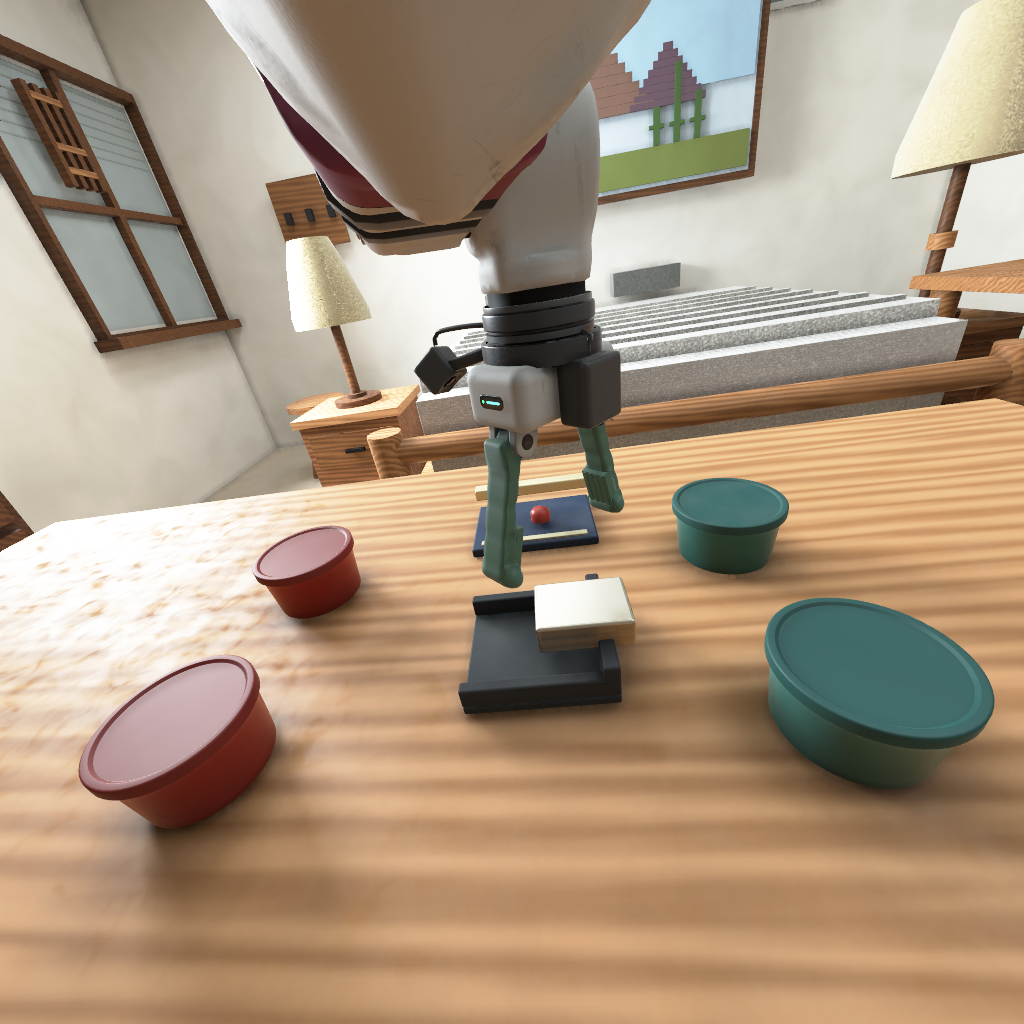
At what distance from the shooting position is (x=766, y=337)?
53.92 inches

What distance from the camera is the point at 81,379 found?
2.269 metres

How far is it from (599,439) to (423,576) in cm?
28.4

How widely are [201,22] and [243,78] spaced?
30.2cm

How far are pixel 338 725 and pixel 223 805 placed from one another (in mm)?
82

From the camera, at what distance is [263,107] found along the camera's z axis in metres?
2.724

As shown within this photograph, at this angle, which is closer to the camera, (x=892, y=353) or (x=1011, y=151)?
(x=892, y=353)

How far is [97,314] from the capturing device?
7.625 ft

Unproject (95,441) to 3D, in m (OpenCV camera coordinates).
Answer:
(-2.230, -0.377, 2.302)

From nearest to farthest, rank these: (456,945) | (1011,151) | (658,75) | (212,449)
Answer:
1. (456,945)
2. (1011,151)
3. (658,75)
4. (212,449)

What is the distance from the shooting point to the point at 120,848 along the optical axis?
0.282 m

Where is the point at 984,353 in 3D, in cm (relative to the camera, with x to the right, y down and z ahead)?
(201.6, -67.6, 183.4)

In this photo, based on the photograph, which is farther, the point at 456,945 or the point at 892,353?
the point at 892,353

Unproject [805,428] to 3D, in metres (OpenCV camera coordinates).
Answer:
(0.477, -0.136, 0.698)

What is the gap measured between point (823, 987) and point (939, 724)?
131mm

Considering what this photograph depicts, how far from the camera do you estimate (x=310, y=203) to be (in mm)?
2896

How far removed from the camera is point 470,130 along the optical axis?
0.060m

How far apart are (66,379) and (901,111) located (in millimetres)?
5042

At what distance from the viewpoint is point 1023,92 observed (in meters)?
1.462

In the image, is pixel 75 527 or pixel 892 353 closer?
pixel 75 527

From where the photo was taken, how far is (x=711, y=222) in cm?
295.9

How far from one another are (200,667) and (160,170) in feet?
13.390

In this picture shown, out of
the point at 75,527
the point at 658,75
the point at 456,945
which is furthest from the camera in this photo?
the point at 658,75
